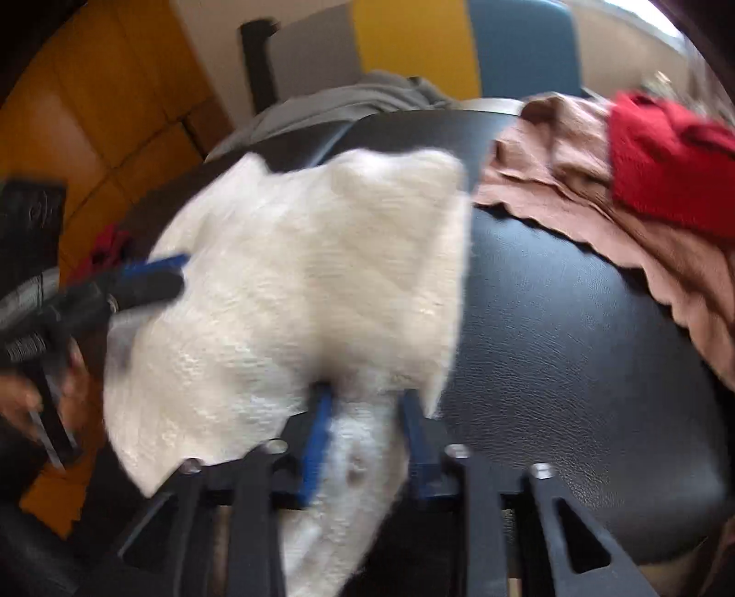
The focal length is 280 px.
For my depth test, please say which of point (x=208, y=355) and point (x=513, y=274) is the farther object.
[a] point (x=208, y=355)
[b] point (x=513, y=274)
b
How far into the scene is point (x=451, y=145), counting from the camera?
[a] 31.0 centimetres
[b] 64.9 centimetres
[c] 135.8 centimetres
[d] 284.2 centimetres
a
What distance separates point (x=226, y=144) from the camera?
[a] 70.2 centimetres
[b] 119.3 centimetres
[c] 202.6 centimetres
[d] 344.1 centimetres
a
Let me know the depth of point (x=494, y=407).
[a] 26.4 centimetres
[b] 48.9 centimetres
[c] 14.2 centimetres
c
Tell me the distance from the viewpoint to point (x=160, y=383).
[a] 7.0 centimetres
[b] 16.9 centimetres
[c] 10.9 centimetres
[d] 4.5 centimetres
c
